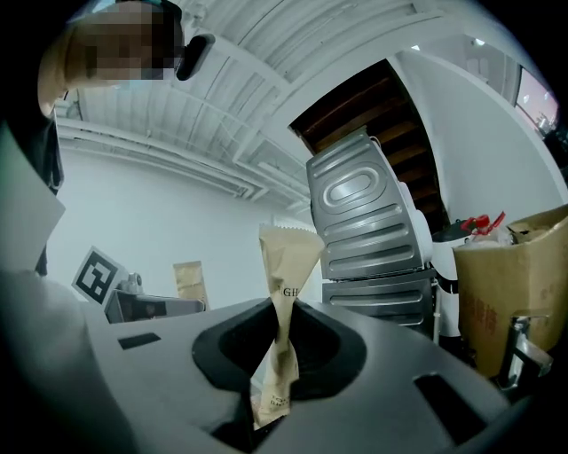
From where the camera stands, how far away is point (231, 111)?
1.163 metres

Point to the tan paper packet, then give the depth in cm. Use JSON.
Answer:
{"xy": [286, 284], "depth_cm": 8.1}

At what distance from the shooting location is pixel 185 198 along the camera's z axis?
1573 millimetres

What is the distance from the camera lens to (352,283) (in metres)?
0.548

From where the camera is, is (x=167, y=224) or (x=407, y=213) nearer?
(x=407, y=213)

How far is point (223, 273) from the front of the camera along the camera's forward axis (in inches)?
65.53

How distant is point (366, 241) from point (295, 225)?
2.442m

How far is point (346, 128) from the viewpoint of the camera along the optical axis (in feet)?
3.879

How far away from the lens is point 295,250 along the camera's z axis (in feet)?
0.280

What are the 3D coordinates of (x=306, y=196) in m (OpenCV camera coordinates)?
(0.421, -0.624, 2.430)

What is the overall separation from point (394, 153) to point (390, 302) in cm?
162.7

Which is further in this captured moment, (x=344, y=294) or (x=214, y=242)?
(x=214, y=242)

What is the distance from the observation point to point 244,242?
2026 mm

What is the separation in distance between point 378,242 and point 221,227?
1.879 m

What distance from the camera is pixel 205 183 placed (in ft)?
6.030

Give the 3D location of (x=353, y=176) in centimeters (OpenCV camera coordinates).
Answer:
(37.1, -28.7, 63.6)

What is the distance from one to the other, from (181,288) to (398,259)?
0.671 m
